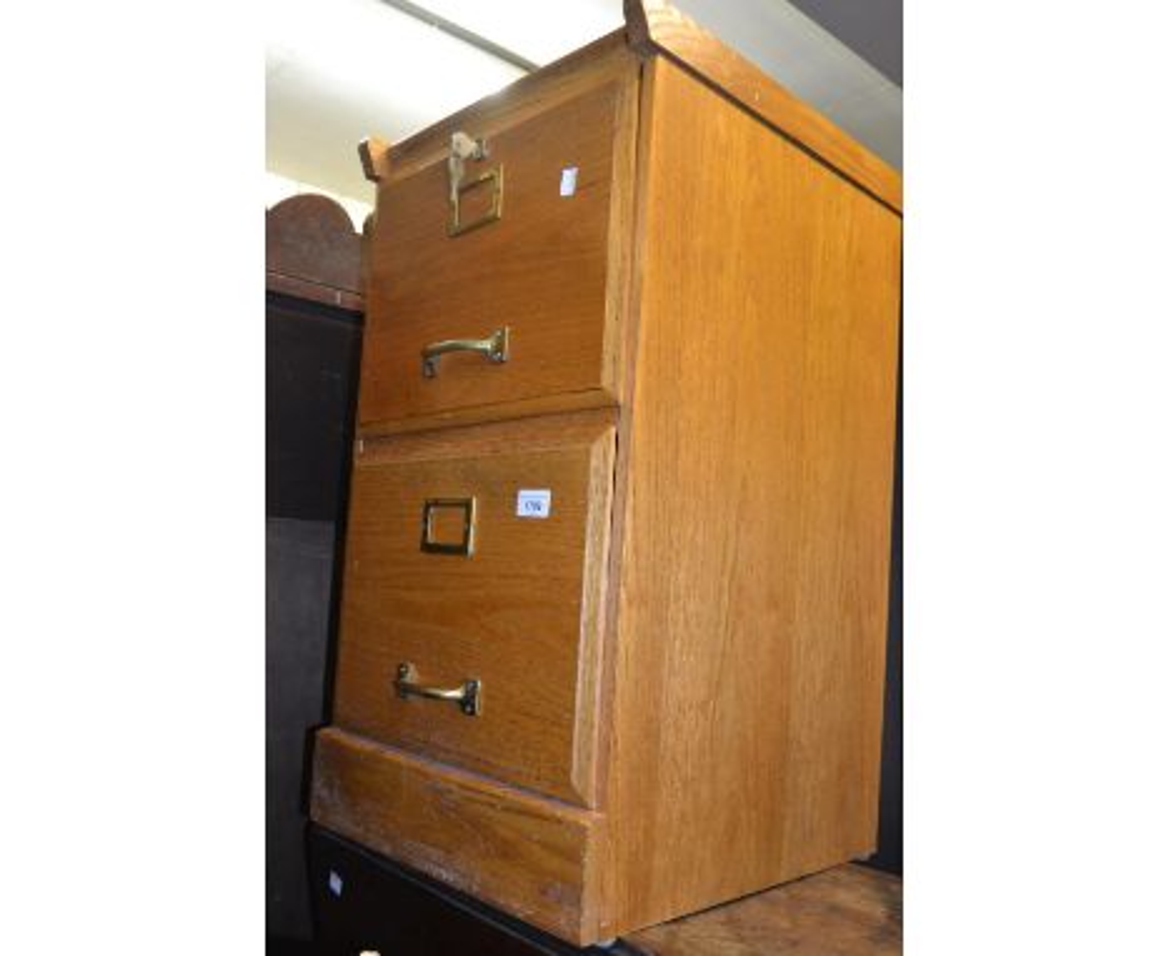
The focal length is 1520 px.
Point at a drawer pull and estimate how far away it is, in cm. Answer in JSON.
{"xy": [439, 694], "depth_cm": 153.0}
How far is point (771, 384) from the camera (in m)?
1.55
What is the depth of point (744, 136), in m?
1.52
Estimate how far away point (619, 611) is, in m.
1.40
